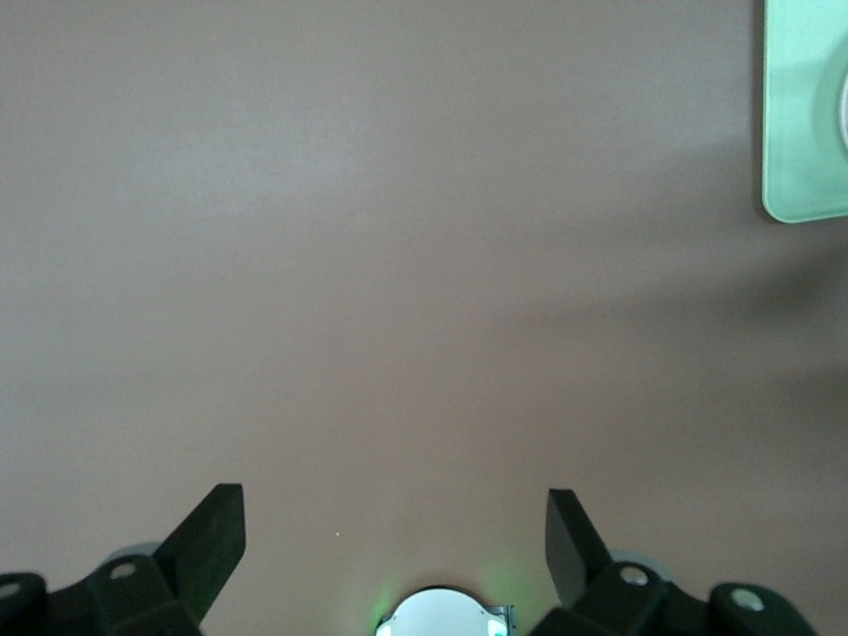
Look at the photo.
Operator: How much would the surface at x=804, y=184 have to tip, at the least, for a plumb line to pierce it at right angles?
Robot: 1°
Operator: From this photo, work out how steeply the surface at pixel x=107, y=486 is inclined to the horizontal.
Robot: 0°
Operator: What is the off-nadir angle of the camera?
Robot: 14°
